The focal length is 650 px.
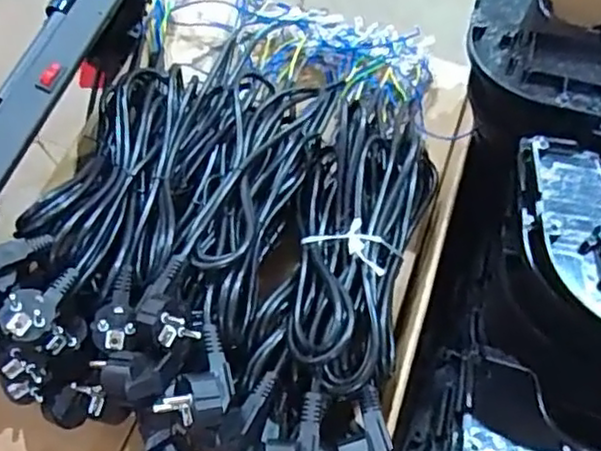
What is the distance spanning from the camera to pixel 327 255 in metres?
0.535

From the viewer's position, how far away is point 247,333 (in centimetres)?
48.9

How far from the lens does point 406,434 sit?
552 mm

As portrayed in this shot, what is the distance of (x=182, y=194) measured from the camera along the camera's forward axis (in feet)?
1.846

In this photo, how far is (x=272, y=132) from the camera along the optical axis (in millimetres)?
601

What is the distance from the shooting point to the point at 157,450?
455mm

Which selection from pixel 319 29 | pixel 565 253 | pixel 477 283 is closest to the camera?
pixel 565 253

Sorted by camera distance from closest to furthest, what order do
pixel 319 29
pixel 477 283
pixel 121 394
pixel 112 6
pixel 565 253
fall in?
pixel 121 394 → pixel 565 253 → pixel 112 6 → pixel 477 283 → pixel 319 29

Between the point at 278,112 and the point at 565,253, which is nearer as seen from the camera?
the point at 565,253

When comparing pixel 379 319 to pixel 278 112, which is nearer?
pixel 379 319

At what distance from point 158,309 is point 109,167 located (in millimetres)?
164

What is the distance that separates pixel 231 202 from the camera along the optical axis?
1.762 feet

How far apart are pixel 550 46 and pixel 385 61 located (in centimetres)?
16.4

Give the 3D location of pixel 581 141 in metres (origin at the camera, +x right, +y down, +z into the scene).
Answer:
(0.223, -0.067, 0.561)

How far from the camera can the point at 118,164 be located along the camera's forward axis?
534mm

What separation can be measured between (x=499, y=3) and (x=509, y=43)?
74 millimetres

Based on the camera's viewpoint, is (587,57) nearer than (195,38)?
Yes

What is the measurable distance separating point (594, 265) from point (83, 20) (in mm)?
441

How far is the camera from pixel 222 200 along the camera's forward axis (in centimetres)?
53.2

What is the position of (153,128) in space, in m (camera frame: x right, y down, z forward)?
(-0.141, -0.093, 0.615)

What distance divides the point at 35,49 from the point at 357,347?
1.161 feet

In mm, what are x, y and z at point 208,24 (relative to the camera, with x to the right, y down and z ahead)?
(-100, -214, 698)

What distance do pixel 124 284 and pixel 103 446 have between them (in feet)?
0.419
